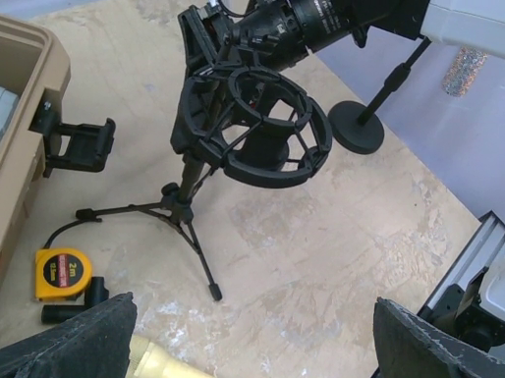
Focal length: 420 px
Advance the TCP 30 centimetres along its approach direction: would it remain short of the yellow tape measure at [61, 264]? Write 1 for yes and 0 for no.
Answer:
0
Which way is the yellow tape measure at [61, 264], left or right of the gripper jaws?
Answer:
Left
